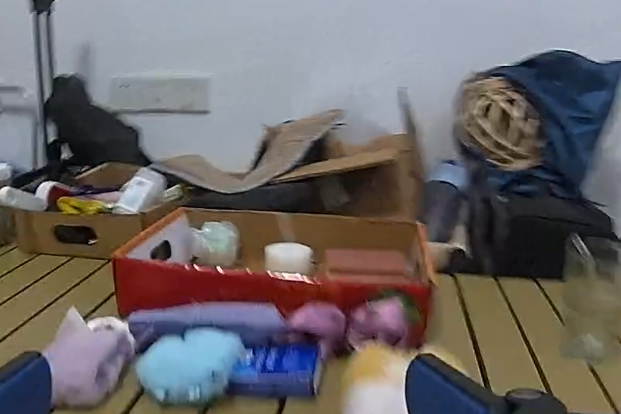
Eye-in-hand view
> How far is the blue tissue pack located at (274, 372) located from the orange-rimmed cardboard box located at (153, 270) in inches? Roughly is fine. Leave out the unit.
7
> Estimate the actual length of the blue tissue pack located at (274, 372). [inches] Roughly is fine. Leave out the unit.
3
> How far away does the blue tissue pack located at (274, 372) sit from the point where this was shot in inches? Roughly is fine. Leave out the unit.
18
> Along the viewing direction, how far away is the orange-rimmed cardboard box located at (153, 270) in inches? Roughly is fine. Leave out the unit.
23
